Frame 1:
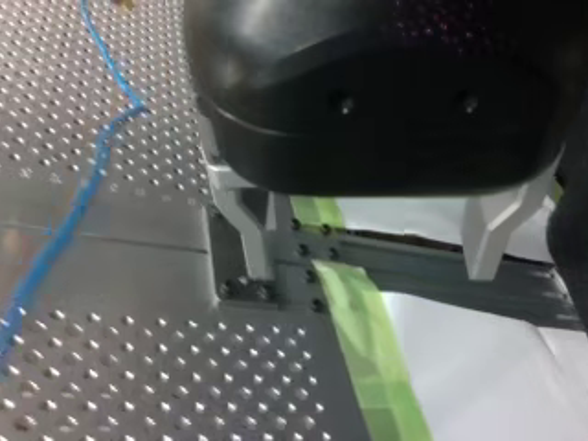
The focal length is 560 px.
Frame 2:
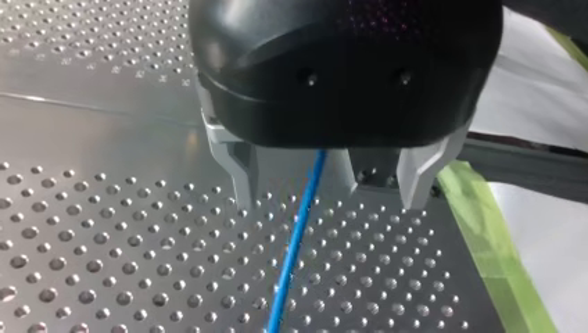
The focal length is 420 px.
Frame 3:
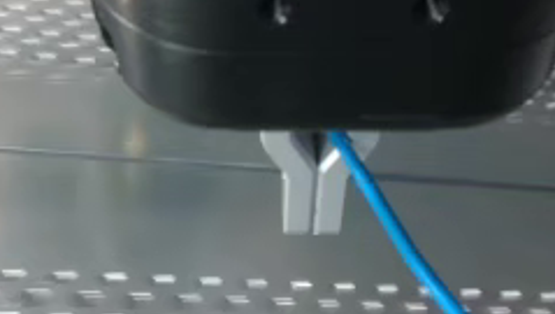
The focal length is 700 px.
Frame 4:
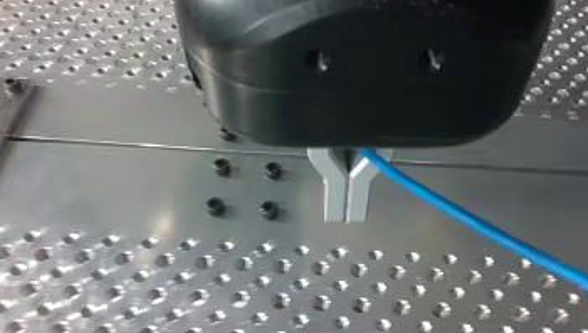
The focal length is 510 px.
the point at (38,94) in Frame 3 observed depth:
0.357m.
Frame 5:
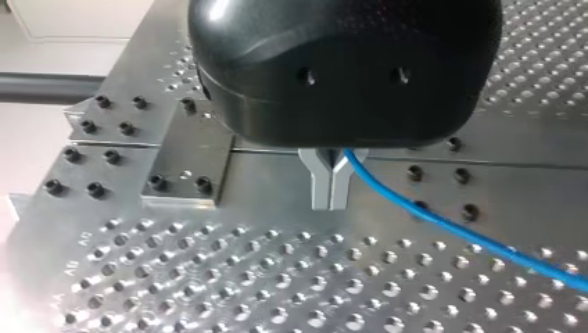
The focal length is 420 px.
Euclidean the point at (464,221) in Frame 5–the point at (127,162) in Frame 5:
0.229m.
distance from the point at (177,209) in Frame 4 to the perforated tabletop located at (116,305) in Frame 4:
0.062m.
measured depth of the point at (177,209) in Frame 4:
0.285m.
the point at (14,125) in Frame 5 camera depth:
1.336m.
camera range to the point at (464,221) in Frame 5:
0.261m.
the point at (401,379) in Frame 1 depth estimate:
0.409m.
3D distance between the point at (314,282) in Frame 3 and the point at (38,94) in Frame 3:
0.170m.
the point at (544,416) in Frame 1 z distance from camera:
0.441m.
